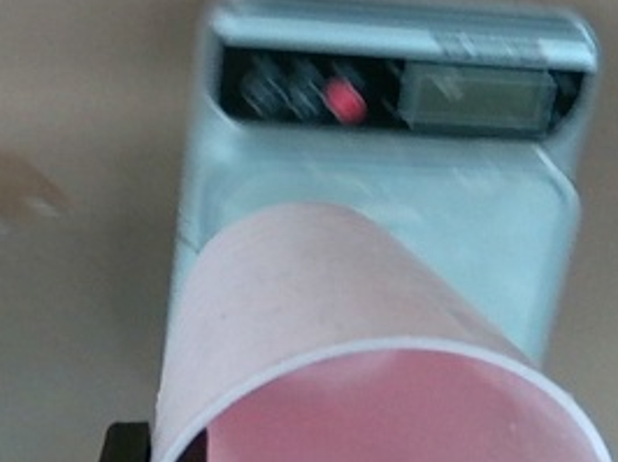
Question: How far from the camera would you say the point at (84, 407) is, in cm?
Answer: 39.4

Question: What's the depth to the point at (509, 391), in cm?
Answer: 18.2

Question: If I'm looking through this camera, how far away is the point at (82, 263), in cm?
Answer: 36.0

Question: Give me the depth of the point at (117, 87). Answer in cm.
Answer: 32.7

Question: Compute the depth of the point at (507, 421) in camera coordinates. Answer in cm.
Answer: 18.5

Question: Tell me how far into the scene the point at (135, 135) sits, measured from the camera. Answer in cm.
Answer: 33.8

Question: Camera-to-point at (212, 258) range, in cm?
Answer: 20.8

